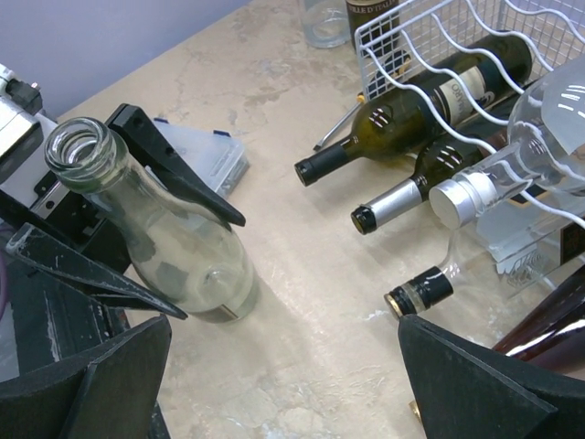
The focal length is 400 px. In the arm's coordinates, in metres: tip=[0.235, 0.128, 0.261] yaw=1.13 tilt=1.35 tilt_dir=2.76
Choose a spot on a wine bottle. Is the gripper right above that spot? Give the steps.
Wine bottle: pixel (395, 127)
Going straight down, the gripper lands at: (358, 423)
Gap right in the image ≈ 0.078 m
Gap up in the image ≈ 0.280 m
Image right, in the arm's axes = (cos(yaw), sin(yaw)) = (cos(1.13), sin(1.13)) = (0.427, 0.904)
Image up, in the arm's axes = (-sin(yaw), cos(yaw)) = (-0.904, 0.427)
Move = gap right × image right + gap up × image up = 0.078 × (0.427, 0.904) + 0.280 × (-0.904, 0.427) = (-0.220, 0.190) m
New position = tip + move = (0.235, 0.128) + (-0.220, 0.190) = (0.015, 0.318) m
Length of the move = √((-0.220)² + 0.190²) = 0.291 m
Lined up (within 0.02 m)? 0.291 ≥ 0.02, so no
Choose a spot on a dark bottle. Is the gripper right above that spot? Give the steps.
Dark bottle: pixel (449, 155)
Going straight down, the gripper lands at: (358, 423)
Gap right in the image ≈ 0.123 m
Gap up in the image ≈ 0.225 m
Image right, in the arm's axes = (cos(yaw), sin(yaw)) = (cos(1.13), sin(1.13)) = (0.427, 0.904)
Image up, in the arm's axes = (-sin(yaw), cos(yaw)) = (-0.904, 0.427)
Move = gap right × image right + gap up × image up = 0.123 × (0.427, 0.904) + 0.225 × (-0.904, 0.427) = (-0.151, 0.207) m
New position = tip + move = (0.235, 0.128) + (-0.151, 0.207) = (0.084, 0.335) m
Length of the move = √((-0.151)² + 0.207²) = 0.256 m
Lined up (within 0.02 m)? 0.256 ≥ 0.02, so no
